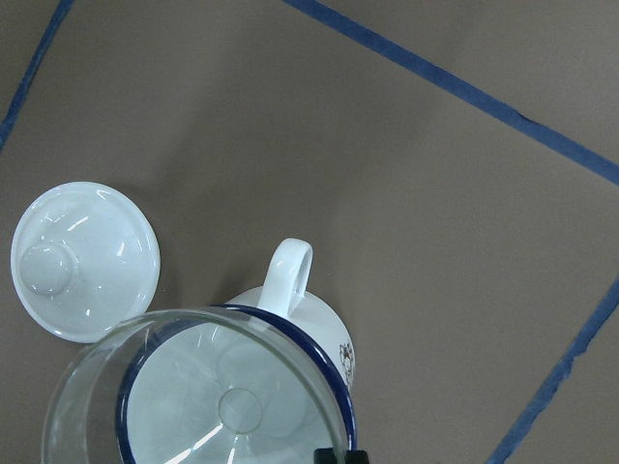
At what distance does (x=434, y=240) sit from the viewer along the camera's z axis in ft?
0.88

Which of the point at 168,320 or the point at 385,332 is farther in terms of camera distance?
the point at 385,332

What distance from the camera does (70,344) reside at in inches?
12.28

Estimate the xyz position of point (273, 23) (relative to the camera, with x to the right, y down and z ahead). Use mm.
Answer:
(-23, -131, 278)

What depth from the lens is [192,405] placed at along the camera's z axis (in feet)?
0.68

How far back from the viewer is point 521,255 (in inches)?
10.30

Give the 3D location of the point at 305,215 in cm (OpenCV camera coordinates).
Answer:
(-0.3, -1.2, 28.1)

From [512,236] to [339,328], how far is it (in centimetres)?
11.4

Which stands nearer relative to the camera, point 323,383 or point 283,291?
point 323,383

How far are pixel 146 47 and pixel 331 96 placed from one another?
0.13 m

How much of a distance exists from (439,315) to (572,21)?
0.18 m

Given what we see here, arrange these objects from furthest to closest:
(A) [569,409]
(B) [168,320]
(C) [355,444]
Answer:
(A) [569,409] > (B) [168,320] > (C) [355,444]

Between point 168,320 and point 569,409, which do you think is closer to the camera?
point 168,320

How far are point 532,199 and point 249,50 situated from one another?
0.19m

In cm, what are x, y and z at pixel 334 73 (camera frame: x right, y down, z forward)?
(1.5, -9.8, 27.4)

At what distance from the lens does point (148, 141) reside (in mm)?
295

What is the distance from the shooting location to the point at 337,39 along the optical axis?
0.27 m

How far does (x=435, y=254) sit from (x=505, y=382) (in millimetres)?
86

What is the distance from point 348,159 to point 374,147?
0.02 m

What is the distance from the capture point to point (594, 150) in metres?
0.25

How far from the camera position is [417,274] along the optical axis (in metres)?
0.27

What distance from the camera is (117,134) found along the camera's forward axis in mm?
298

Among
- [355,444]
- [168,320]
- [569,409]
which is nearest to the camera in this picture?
[355,444]
